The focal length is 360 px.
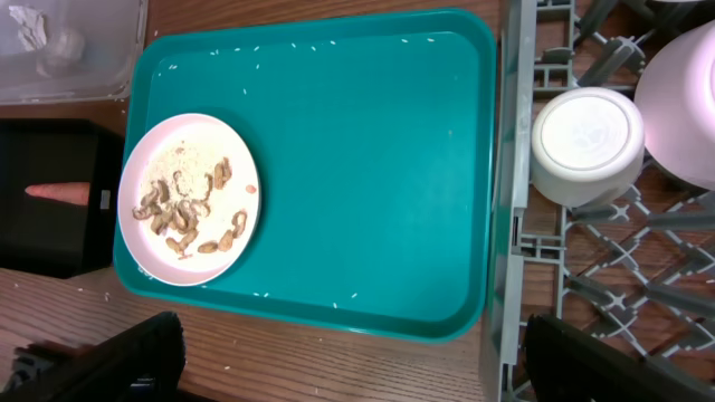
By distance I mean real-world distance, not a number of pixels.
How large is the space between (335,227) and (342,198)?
0.096 ft

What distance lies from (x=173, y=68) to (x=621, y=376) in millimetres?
491

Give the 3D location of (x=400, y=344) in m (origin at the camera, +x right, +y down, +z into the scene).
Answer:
(0.042, 0.133, 0.332)

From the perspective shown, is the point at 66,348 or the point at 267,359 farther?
the point at 66,348

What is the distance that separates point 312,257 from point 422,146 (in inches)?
5.98

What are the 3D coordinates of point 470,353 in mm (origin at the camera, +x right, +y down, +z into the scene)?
(101, 134, 314)

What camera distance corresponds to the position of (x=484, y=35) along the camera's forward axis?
1.044 feet

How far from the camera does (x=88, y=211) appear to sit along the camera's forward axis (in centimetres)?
40.6

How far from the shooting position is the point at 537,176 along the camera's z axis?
0.245 metres

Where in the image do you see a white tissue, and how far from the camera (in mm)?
(27, 26), 511 mm

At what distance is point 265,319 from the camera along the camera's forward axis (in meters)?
0.374

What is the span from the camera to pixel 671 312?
269mm

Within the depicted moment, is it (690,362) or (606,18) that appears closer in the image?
(690,362)

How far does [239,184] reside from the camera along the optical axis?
383mm

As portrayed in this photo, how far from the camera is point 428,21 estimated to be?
342 mm

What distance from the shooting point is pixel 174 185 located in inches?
15.57

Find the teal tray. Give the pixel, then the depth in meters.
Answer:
[369,168], 0.352 meters

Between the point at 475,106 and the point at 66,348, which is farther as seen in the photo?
the point at 66,348

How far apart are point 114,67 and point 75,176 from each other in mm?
150
